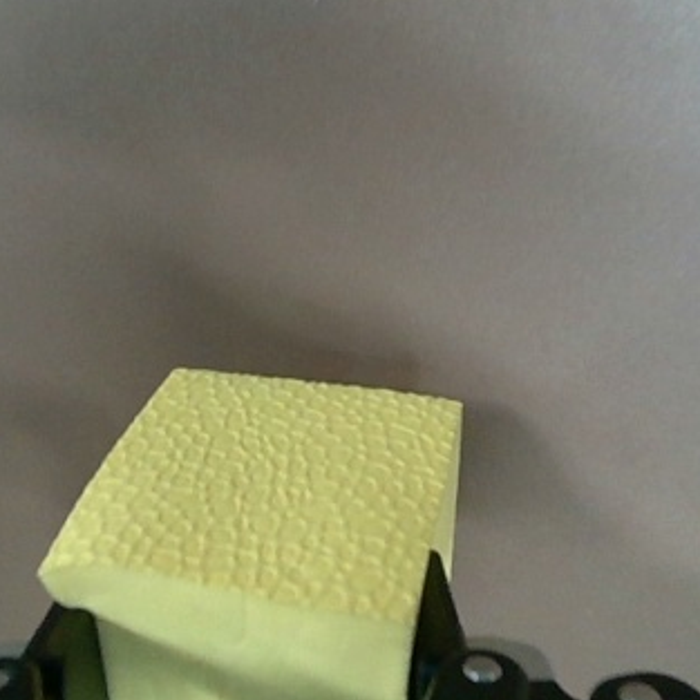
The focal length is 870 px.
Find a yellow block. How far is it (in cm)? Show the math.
Position in the image: (247, 544)
Edge pixels: (44, 581), (417, 609)
Apparent size = √((417 − 44)² + (609 − 581)²) = 374 px
Real size ≈ 5.5 cm
Distance from the camera = focal length × real size / apparent size = 870 × 5.5 / 374 = 12.8 cm
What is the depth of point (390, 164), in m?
0.173
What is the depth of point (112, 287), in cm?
19.7
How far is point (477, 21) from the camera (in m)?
0.161
